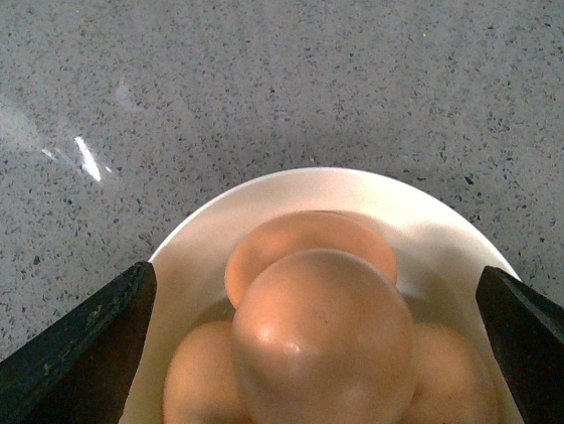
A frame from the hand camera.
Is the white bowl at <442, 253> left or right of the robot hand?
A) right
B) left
A)

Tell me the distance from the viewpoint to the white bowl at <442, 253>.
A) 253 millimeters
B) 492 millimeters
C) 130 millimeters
C)

